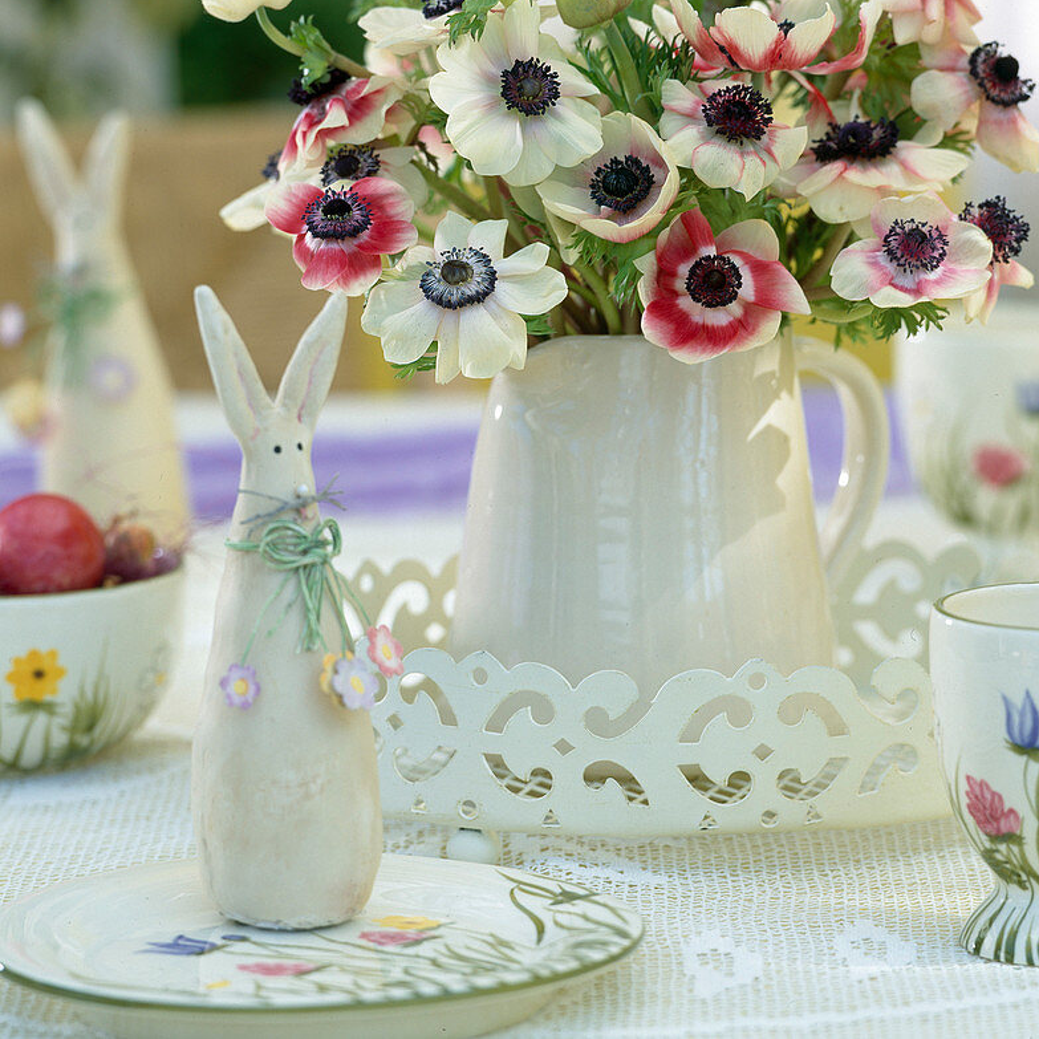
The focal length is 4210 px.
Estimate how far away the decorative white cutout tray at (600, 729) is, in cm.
144.9
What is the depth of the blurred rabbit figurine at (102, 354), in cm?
176.8
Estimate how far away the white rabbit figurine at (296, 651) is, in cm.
134.4
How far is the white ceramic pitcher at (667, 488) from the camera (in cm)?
149.1
